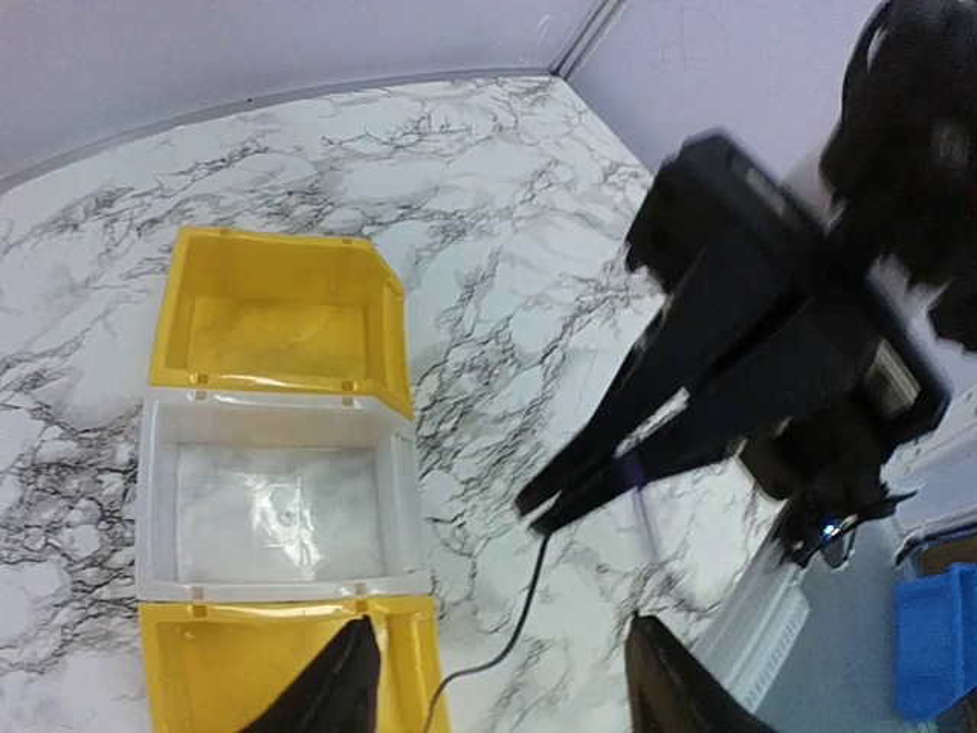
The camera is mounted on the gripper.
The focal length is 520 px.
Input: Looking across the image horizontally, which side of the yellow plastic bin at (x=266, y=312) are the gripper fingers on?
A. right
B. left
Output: A.
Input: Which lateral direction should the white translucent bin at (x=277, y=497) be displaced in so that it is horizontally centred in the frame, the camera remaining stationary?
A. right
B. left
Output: A.
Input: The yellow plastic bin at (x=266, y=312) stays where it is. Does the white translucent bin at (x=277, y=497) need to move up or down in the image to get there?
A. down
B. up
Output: B.
